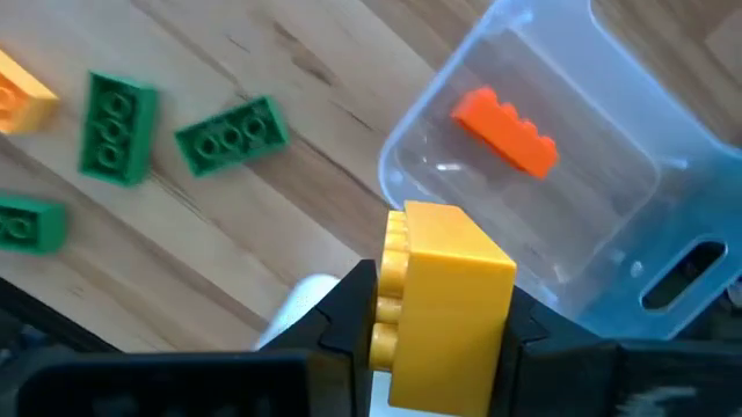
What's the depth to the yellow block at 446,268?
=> 2.8 in
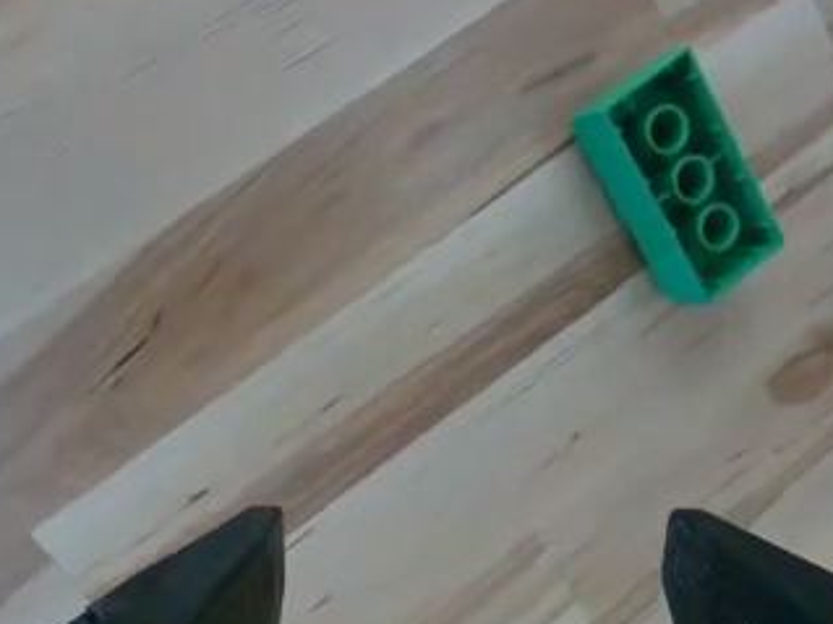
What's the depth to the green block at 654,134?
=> 9.4 in
